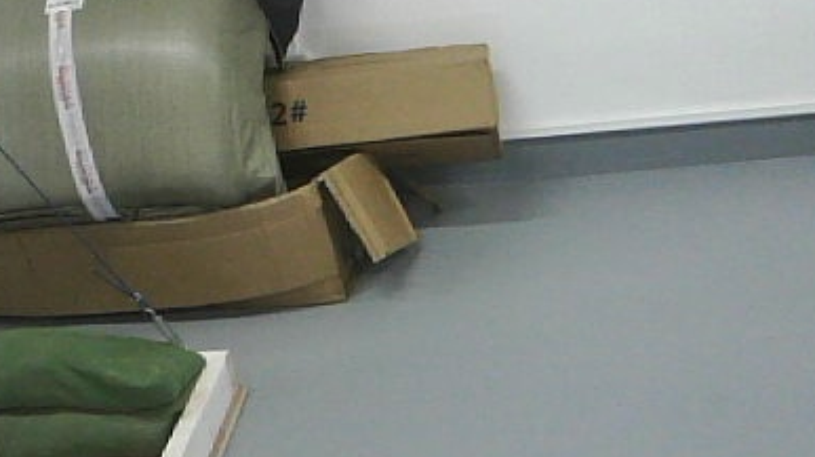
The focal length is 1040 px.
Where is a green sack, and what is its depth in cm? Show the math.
Pixel: (9, 369)
Edge pixels: (42, 329), (45, 409)
Size in pixels = sqrt((45 - 42)^2 + (409 - 329)^2) = 80 px
Physical size ≈ 12.9 cm
Distance = focal length * physical size / size in pixels = 1040 * 12.9 / 80 = 167.7 cm
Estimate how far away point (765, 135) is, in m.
2.416
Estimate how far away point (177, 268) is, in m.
2.011
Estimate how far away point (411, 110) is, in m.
2.151
